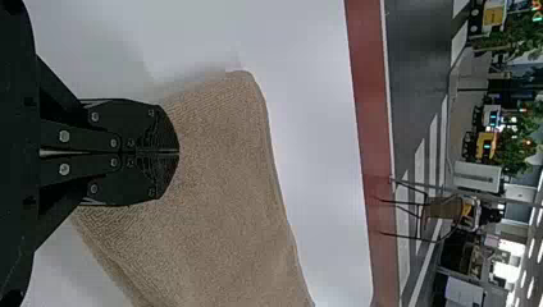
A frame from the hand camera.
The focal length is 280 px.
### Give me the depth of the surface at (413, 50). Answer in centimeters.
Approx. 356.8 centimeters

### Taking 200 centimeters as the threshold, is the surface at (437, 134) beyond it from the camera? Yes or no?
Yes

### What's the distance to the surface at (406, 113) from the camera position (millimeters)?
Approx. 3667 millimeters

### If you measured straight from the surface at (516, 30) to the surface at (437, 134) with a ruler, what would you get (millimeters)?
Approx. 4161 millimeters

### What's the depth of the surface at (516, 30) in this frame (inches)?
Approx. 269.1 inches

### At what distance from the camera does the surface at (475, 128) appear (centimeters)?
Approx. 890.4 centimeters

